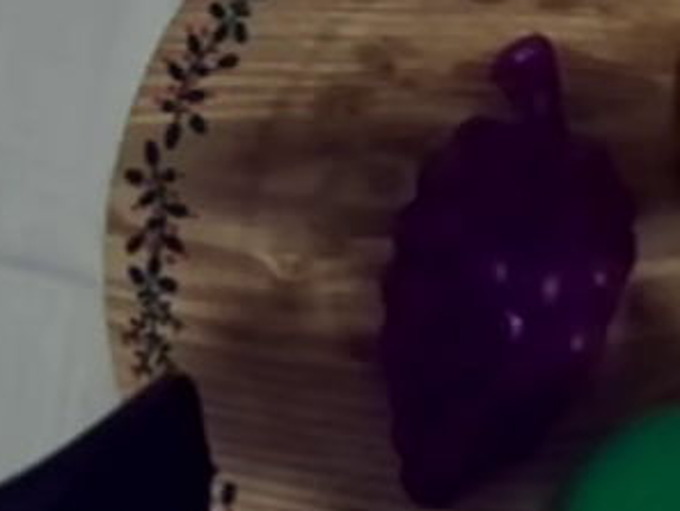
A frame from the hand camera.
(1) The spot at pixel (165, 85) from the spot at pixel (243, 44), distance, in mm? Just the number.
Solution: 30
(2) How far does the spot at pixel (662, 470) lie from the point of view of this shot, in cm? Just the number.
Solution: 19.9
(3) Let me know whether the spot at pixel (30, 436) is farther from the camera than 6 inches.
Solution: Yes.
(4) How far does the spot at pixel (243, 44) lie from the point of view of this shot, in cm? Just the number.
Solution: 28.7
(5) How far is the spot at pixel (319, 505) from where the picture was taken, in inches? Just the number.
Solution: 10.7
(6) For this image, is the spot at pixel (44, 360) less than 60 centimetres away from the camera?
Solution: Yes.
